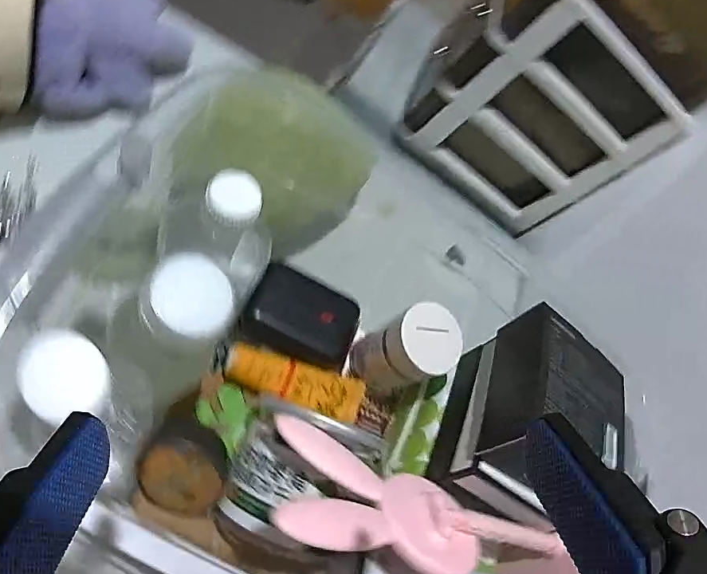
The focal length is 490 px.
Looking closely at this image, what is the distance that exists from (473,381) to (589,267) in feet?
0.816

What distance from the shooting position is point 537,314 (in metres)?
0.303

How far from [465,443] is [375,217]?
29.5cm

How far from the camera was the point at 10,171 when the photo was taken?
0.344m

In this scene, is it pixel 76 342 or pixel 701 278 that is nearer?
pixel 76 342

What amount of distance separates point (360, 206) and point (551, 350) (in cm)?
29.1

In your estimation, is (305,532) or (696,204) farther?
(696,204)

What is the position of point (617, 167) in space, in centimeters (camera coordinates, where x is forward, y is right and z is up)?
(50.3, 30.9, 13.6)

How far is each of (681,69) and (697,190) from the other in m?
0.133

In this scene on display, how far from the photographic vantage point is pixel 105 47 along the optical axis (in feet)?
1.225

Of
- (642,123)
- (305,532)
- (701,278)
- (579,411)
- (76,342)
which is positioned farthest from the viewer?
(642,123)

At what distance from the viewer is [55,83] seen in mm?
341

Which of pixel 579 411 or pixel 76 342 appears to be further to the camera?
pixel 579 411

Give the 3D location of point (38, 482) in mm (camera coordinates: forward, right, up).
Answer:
(74, -58, -38)

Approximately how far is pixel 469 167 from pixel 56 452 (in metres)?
0.582

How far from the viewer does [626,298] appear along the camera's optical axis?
0.415 m

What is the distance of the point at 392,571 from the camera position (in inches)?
9.53

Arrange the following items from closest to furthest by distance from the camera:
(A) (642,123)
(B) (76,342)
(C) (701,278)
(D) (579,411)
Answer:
1. (B) (76,342)
2. (D) (579,411)
3. (C) (701,278)
4. (A) (642,123)

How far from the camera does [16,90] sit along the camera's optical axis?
30.9 centimetres

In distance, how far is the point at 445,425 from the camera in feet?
1.055

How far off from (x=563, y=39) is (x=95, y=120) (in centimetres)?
46.3

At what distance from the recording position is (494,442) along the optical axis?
0.858ft

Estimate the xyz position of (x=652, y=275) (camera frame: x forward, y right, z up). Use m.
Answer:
(0.398, 0.279, 0.009)
